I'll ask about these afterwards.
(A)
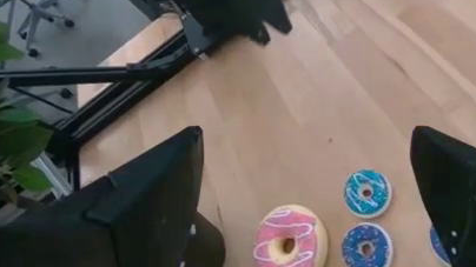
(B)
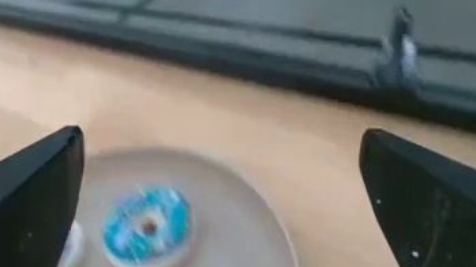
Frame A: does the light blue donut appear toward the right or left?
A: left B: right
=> B
